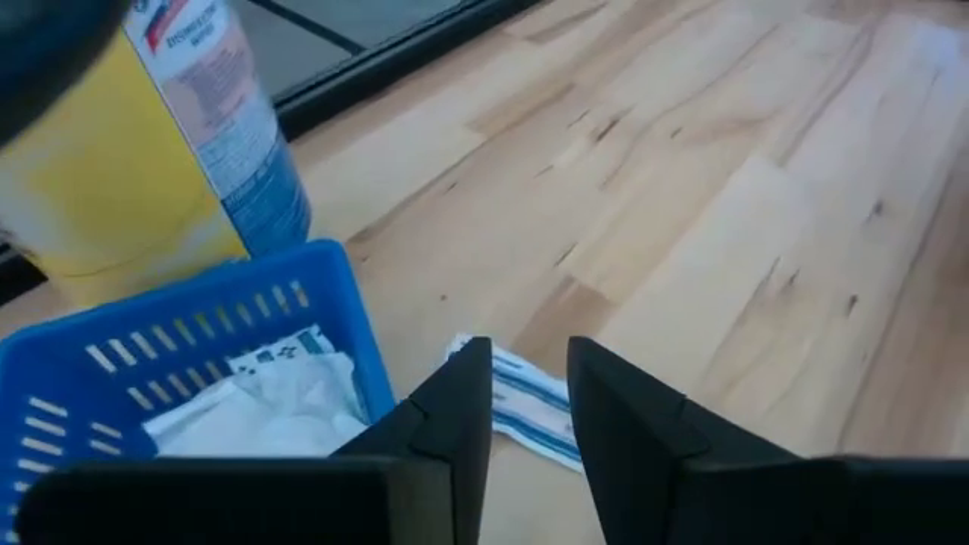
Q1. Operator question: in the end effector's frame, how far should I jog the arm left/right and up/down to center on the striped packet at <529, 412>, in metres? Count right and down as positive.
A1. (0.007, 0.066)

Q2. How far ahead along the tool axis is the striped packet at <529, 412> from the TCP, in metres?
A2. 0.075

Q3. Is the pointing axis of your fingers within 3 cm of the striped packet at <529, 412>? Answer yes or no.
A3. no

